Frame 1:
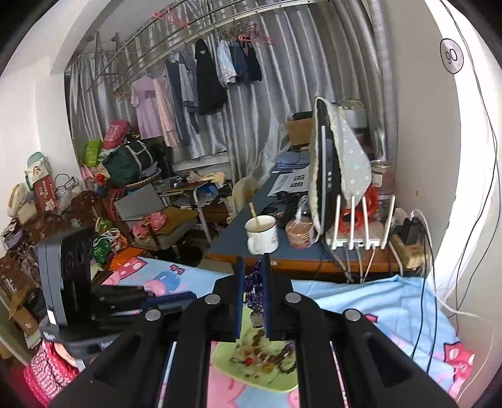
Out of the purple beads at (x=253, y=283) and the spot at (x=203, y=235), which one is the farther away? The spot at (x=203, y=235).
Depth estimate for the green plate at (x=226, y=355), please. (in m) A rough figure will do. Around 0.3 meters.
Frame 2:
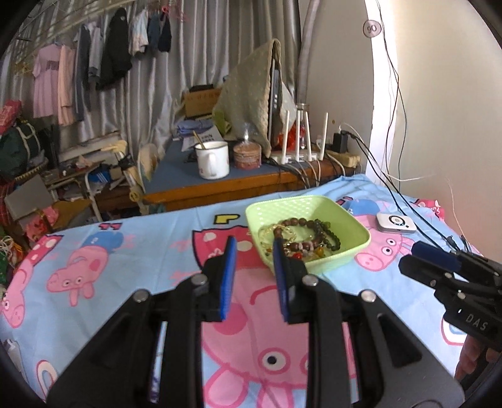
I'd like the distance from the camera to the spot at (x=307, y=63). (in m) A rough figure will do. Around 0.7 meters.
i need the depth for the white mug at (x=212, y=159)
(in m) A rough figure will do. Around 0.5 meters.
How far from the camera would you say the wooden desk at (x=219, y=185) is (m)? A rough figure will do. Around 0.5 meters.
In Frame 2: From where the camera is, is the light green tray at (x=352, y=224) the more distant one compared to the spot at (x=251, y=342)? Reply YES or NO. YES.
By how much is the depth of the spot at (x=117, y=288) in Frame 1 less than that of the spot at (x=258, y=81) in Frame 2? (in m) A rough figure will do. 0.3 meters.
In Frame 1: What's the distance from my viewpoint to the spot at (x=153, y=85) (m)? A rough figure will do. Around 1.5 meters.
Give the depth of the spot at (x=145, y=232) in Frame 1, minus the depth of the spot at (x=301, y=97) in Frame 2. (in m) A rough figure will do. 0.7 meters.
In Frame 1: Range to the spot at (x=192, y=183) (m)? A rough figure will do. Around 1.8 meters.
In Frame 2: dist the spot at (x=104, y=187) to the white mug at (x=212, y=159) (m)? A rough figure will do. Around 1.6 meters.
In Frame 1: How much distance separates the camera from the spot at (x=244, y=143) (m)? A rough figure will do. Around 1.7 meters.
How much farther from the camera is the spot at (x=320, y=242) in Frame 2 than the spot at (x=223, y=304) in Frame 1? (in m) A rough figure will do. 0.2 meters.
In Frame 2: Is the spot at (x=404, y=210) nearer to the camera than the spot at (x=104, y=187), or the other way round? The spot at (x=404, y=210).
